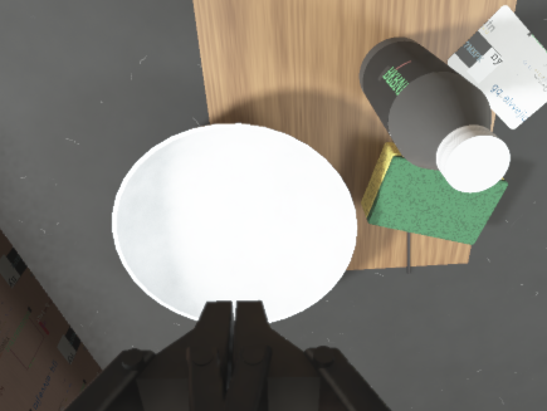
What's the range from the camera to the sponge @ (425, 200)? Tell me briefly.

The depth is 15.0 in.

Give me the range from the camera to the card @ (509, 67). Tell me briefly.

Somewhere near 14.1 in.

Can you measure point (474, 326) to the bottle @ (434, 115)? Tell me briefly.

Approximately 13.3 in.

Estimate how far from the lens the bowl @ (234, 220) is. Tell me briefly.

The bowl @ (234, 220) sits about 16.5 in away.

